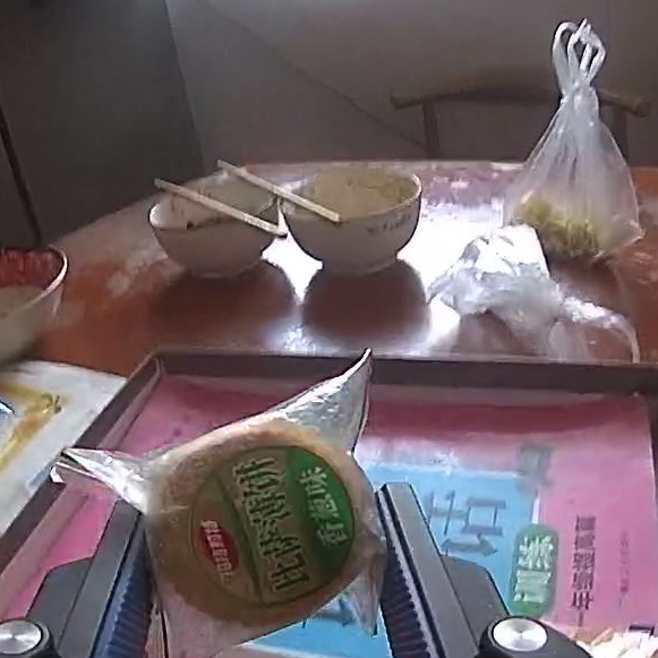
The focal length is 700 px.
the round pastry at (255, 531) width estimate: 33 mm.
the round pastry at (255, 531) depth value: 102 mm.
